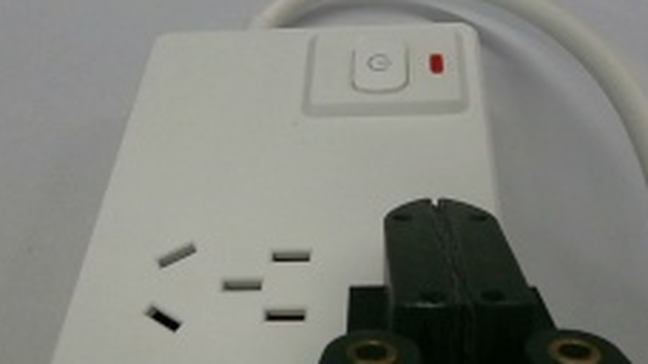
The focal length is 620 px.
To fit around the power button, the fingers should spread 1.3 centimeters.
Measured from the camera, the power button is 14.9 centimeters away.
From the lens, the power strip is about 14.0 centimeters away.
